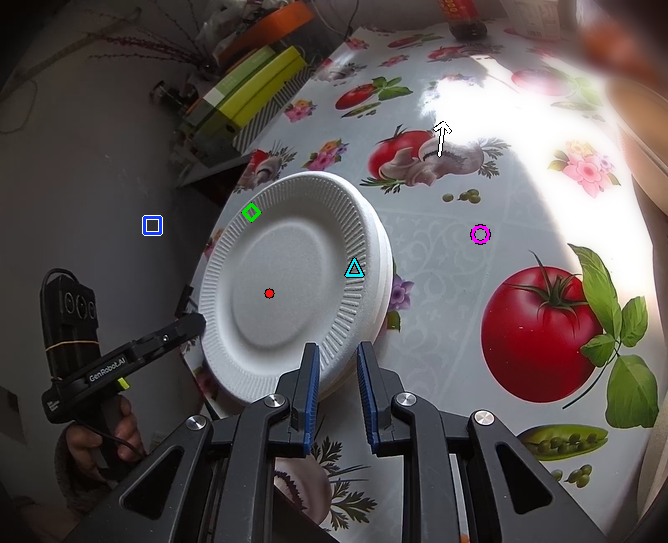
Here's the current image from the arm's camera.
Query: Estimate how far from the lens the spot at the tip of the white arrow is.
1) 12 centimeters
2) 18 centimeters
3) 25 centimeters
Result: 2)
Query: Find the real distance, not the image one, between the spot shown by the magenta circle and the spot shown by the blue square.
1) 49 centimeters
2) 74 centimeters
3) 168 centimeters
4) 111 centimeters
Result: 4)
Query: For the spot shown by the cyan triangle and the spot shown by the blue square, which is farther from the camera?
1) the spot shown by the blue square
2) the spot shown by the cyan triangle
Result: 1)
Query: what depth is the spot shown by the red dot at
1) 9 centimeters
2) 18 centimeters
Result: 2)
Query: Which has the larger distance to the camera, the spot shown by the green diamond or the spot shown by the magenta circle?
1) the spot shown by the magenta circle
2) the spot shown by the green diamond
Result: 2)
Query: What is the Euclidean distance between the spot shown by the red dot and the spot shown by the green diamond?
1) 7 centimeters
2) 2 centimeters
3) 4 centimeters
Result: 1)
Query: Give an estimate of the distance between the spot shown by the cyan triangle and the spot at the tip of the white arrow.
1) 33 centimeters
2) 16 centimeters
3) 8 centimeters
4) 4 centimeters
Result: 2)
